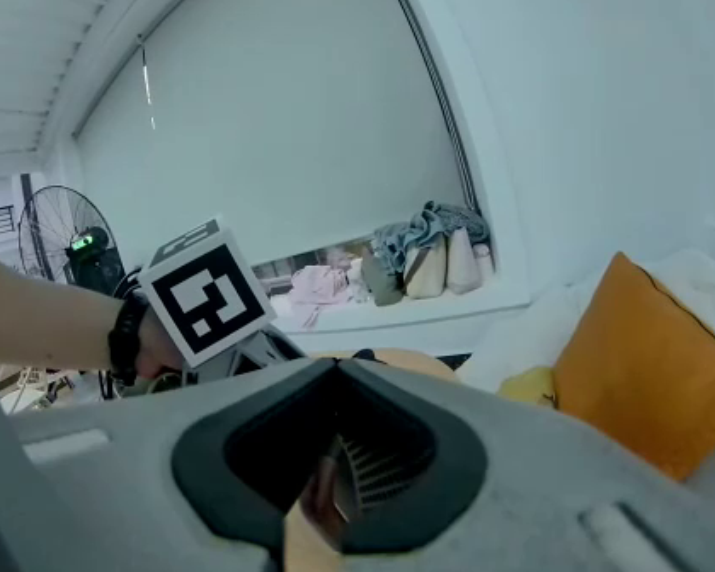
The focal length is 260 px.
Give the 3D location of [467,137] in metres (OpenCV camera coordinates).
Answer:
(0.385, -0.494, 0.747)

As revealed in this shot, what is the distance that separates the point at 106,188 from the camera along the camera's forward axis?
1.586m

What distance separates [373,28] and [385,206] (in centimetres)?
80.2

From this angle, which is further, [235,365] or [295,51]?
[295,51]

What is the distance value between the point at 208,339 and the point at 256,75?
138.6cm

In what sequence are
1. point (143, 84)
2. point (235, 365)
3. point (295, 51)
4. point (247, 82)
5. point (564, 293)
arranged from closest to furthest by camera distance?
1. point (235, 365)
2. point (564, 293)
3. point (295, 51)
4. point (247, 82)
5. point (143, 84)

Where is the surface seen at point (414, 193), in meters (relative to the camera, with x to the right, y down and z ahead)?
(0.248, -0.391, 1.036)

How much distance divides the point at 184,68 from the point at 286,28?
74.5cm

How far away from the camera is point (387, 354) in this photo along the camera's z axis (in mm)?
619

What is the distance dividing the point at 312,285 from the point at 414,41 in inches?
46.43

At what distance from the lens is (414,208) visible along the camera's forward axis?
1.065 metres

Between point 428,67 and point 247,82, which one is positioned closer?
point 428,67

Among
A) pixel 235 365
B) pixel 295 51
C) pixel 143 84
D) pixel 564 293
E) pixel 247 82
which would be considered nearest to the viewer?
pixel 235 365

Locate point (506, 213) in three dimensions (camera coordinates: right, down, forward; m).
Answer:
(0.485, -0.218, 0.747)

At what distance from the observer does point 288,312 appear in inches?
48.15

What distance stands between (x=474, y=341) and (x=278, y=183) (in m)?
1.129

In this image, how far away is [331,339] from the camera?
3.820 feet

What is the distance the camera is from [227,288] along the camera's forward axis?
0.149 m

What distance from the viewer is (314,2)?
0.731 meters

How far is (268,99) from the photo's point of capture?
989 mm

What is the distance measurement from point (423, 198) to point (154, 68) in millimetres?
1968

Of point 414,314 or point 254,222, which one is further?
point 254,222

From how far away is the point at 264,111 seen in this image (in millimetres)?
1018
